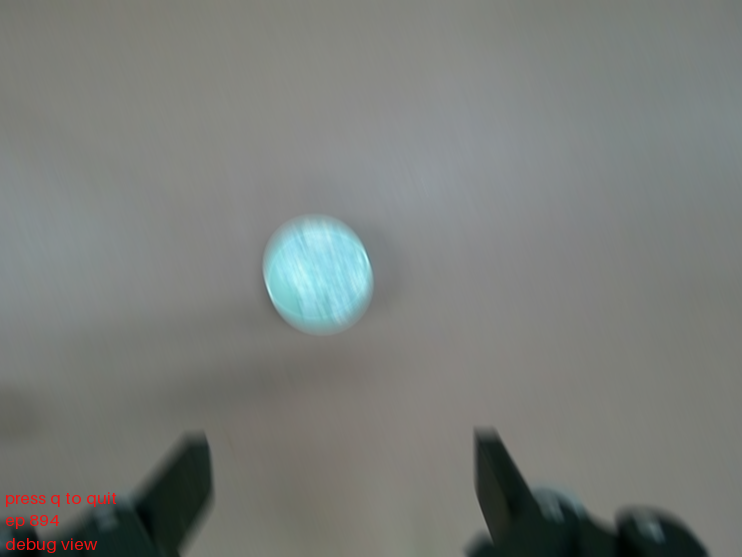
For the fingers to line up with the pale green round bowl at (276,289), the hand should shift 111mm left.
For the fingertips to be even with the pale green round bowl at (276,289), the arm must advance 424mm.
